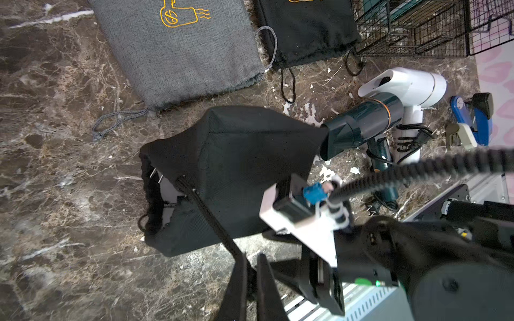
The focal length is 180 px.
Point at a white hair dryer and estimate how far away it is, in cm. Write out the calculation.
Location: (403, 83)
Opposite edges: (391, 68), (430, 138)
Span in pixels = √((430 − 391)² + (138 − 68)²) = 80 px
True span ≈ 15.6 cm
Depth = focal length × true span / span in pixels = 180 × 15.6 / 80 = 35.1 cm
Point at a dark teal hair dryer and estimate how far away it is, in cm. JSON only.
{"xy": [362, 122], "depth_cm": 30.0}
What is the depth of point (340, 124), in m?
0.30
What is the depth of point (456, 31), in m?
0.47
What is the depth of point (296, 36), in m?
0.32
